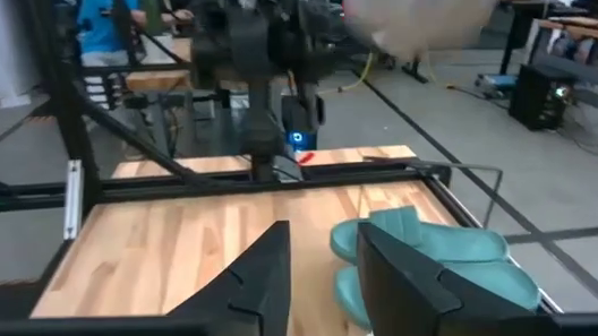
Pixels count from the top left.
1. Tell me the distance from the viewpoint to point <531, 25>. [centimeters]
about 376.9 centimeters
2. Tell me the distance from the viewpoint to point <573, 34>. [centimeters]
about 305.2 centimeters
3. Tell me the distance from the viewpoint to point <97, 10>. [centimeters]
about 219.9 centimeters
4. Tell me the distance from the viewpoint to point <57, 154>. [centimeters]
about 280.8 centimeters
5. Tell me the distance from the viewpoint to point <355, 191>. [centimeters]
about 82.5 centimeters
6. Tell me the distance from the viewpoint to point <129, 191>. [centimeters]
about 78.7 centimeters
